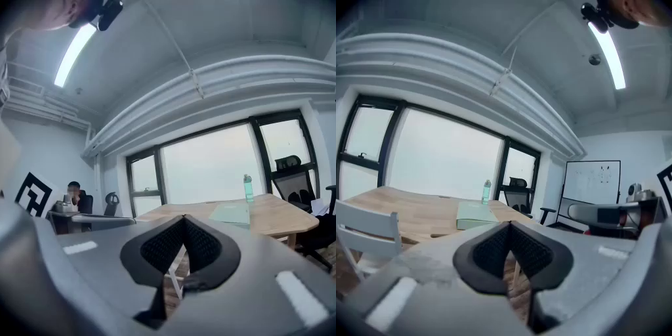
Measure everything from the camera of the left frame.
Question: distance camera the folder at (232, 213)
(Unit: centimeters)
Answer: The depth is 50.0 centimeters.

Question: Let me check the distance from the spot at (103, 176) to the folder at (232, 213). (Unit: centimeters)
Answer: I'd say 277.6 centimeters.

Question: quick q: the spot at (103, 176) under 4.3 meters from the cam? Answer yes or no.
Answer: yes

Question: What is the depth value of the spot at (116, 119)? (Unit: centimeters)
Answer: Close to 126.7 centimeters.

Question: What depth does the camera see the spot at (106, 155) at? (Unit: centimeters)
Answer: Somewhere near 236.5 centimeters.

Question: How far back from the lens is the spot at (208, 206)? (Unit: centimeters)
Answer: About 95.1 centimeters from the camera.

